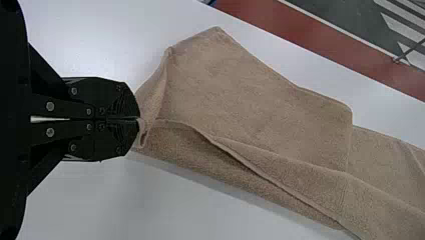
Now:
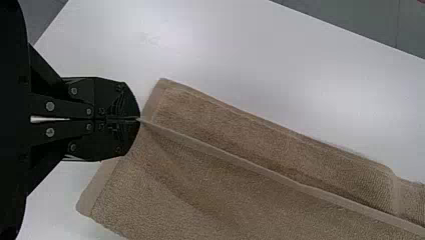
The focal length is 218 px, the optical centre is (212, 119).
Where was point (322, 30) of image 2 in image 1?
[253, 30]
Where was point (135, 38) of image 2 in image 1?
[106, 14]
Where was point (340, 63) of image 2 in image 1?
[268, 51]
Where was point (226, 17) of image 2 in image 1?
[181, 12]
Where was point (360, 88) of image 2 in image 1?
[283, 67]
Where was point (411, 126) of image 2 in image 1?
[320, 92]
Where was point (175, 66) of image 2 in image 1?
[142, 37]
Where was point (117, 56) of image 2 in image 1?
[90, 24]
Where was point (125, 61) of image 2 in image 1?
[97, 28]
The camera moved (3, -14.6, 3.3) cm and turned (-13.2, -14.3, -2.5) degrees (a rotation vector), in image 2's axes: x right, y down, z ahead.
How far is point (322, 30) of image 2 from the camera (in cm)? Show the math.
In image 1: (253, 30)
Lens distortion: small
With the camera's turn undone = (253, 30) rotated by (13.2, 14.3, 2.5) degrees = (331, -45)
Disparity in y = -45 − 30 = -75 px
Pixels from centre = -45 − 119 = -164 px
Depth = (focal length × move down − pixels from centre × move ahead) / disparity = (218 × (-14.6) − (-164) × 3.3) / (-75) = (-3182.8 − (-541.2)) / (-75) = -2641.6 / (-75) = 35.2 cm
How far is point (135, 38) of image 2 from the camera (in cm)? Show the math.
In image 1: (106, 14)
Lens distortion: small
With the camera's turn undone = (106, 14) rotated by (13.2, 14.3, 2.5) degrees = (163, -47)
Disparity in y = -47 − 38 = -85 px
Pixels from centre = -47 − 119 = -166 px
Depth = (focal length × move down − pixels from centre × move ahead) / disparity = (218 × (-14.6) − (-166) × 3.3) / (-85) = (-3182.8 − (-547.8)) / (-85) = -2635 / (-85) = 31.0 cm
